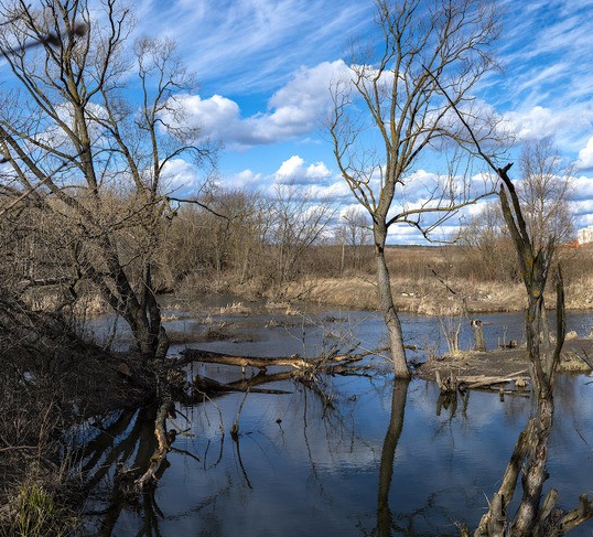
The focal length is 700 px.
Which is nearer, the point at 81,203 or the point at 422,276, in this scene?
the point at 81,203

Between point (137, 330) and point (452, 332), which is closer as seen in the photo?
point (137, 330)

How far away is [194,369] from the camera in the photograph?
1996 centimetres

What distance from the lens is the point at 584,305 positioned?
1267 inches

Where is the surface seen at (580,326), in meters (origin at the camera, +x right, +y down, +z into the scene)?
(10.83, 2.23, 25.95)

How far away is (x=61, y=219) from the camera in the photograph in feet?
42.4

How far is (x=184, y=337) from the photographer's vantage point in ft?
82.3

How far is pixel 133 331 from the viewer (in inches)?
698

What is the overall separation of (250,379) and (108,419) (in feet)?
15.6

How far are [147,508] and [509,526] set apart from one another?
5305 millimetres

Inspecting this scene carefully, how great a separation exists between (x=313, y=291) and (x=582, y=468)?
1202 inches

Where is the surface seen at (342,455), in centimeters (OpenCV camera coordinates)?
(84, 343, 1260)

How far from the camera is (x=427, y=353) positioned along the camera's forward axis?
20.5 meters

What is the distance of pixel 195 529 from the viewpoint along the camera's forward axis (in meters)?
9.45

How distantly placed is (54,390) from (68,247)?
2.79 meters

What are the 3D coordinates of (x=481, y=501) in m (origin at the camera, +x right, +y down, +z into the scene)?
(2.62, 3.31, 9.64)

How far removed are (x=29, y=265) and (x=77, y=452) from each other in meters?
3.14

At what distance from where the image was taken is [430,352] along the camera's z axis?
19.4 meters

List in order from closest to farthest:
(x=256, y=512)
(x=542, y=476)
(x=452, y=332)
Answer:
(x=542, y=476), (x=256, y=512), (x=452, y=332)

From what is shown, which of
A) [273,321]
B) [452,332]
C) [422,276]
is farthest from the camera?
[422,276]

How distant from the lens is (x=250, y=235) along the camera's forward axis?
44936 millimetres

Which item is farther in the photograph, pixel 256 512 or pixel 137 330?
pixel 137 330

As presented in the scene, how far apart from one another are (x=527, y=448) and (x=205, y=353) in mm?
14075
